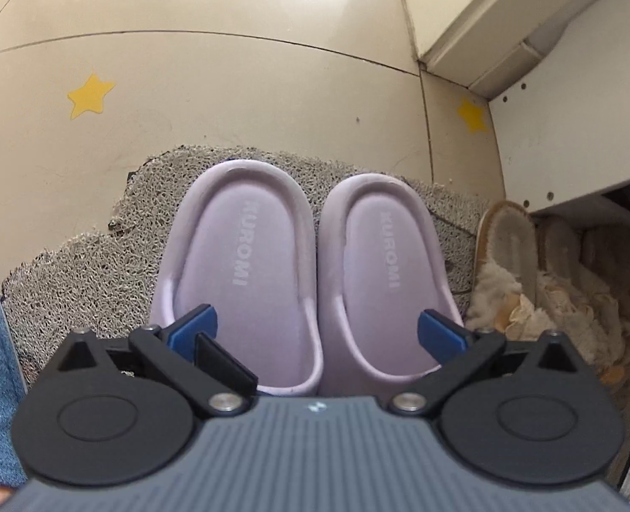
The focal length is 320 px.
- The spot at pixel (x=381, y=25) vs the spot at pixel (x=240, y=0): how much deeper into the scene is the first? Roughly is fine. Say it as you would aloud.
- Five centimetres.
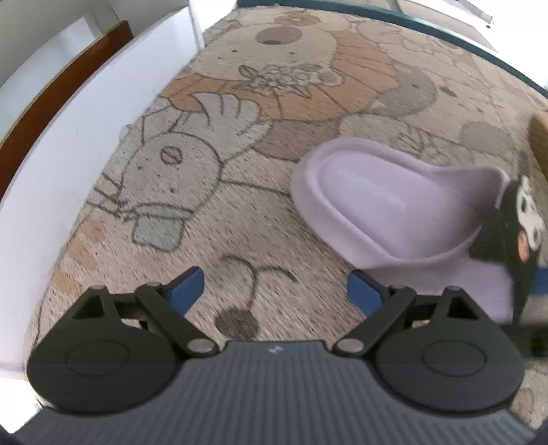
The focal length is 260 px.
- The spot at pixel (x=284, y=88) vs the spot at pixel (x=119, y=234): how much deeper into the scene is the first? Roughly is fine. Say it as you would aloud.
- Seven centimetres.
